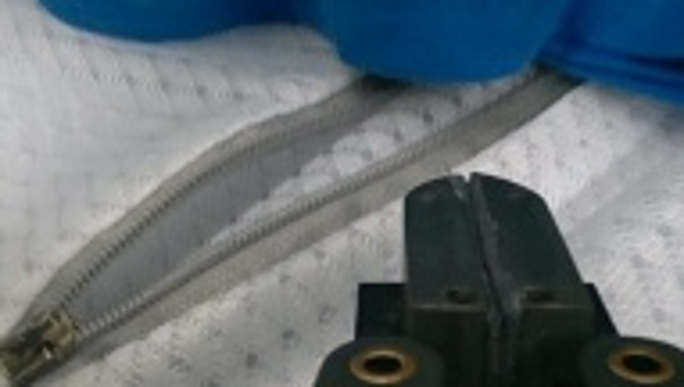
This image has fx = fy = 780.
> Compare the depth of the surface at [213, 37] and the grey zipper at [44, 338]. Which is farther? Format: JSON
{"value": "surface at [213, 37]"}
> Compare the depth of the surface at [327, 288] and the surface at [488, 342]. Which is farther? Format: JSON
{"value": "surface at [327, 288]"}
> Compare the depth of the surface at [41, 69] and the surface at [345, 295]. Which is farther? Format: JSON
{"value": "surface at [41, 69]"}
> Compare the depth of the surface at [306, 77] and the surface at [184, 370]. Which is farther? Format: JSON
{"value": "surface at [306, 77]"}
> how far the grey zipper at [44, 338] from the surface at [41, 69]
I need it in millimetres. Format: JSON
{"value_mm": 58}
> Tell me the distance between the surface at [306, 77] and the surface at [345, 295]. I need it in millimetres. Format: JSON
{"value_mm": 52}
